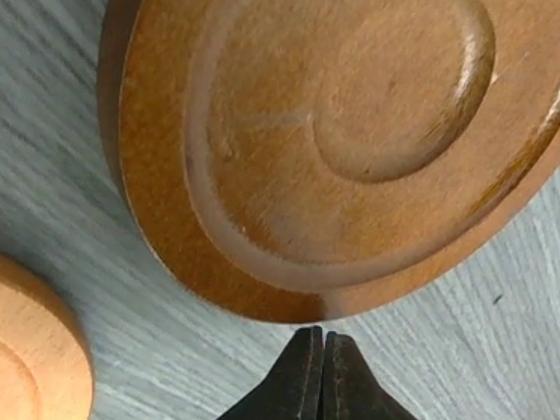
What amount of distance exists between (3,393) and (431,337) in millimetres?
125

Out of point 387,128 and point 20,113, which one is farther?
point 387,128

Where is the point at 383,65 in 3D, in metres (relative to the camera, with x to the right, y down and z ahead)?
(0.019, -0.026, 0.117)

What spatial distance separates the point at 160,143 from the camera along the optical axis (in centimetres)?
10.1

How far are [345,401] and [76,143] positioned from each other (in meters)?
0.058

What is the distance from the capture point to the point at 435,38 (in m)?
0.118

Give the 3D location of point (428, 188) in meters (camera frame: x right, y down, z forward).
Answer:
(0.032, -0.004, 0.140)

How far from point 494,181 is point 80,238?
0.299ft

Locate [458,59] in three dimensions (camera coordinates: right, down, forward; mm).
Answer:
(34, -29, 124)

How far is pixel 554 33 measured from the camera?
12.8cm

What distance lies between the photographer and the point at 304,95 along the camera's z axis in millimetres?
111

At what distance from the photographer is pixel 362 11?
4.21 inches

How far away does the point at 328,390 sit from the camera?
10.1 cm

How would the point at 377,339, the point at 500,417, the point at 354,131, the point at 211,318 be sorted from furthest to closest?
1. the point at 500,417
2. the point at 377,339
3. the point at 211,318
4. the point at 354,131

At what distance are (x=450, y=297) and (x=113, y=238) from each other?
0.358ft

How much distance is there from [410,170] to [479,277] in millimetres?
70

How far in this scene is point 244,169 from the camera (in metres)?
0.114

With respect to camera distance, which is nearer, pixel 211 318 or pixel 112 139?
pixel 112 139

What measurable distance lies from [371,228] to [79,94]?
0.215 feet

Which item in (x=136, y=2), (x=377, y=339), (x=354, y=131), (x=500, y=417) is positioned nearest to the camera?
(x=136, y=2)

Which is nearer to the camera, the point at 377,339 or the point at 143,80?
the point at 143,80

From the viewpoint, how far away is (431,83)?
12.5cm

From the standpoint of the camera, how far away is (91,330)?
5.16 inches
